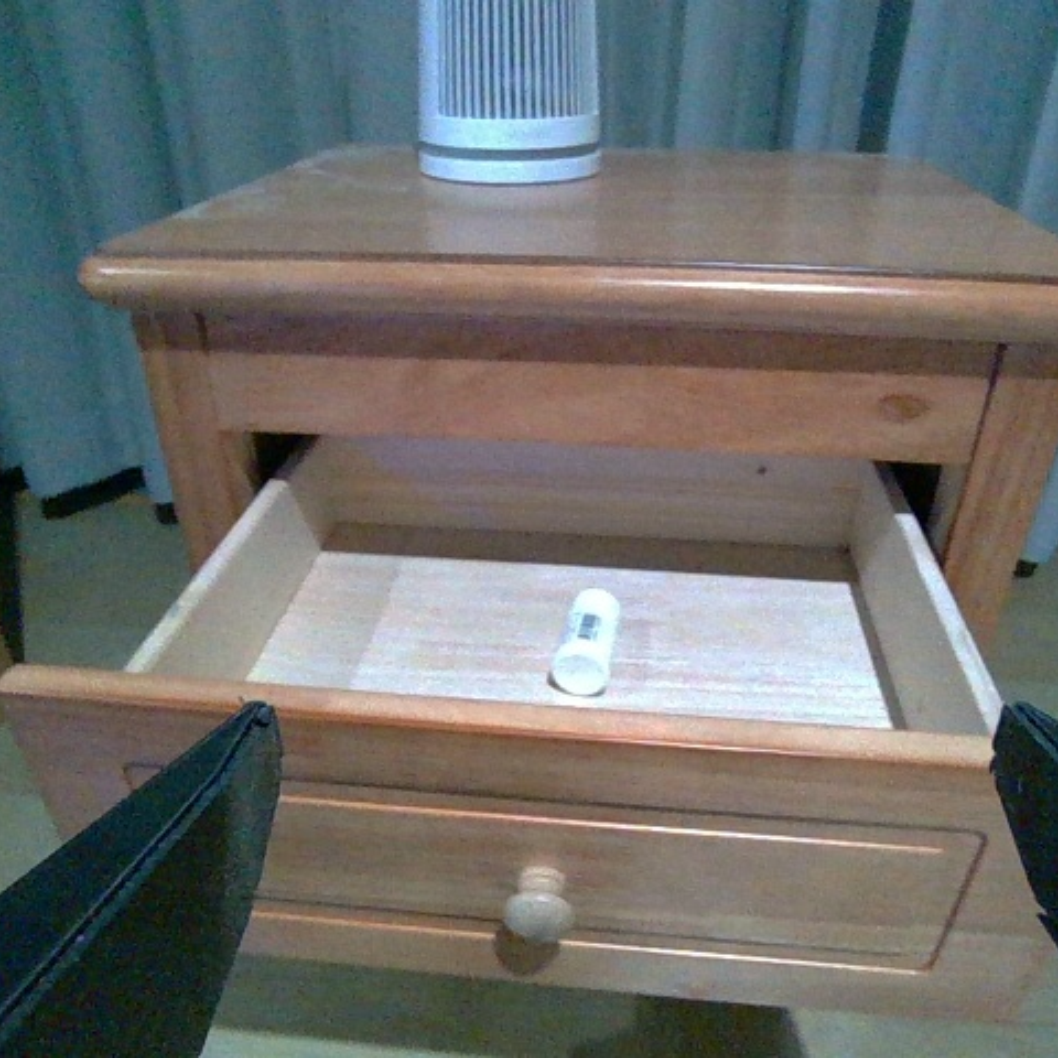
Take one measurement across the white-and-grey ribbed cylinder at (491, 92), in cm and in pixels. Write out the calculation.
Real span ~ 12.3 cm
Edges: (419, 92), (598, 92)
Span in the image = 598 - 419 = 179 px
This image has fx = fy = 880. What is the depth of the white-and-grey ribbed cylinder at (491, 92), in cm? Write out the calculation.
Depth = focal length * real span / span in the image = 880 * 12.3 / 179 = 60.5 cm
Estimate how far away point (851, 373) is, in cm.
41.4
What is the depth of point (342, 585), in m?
0.533
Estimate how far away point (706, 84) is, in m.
0.878
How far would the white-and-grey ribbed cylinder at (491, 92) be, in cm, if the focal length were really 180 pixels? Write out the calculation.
Depth = focal length * real span / span in the image = 180 * 12.3 / 179 = 12.4 cm
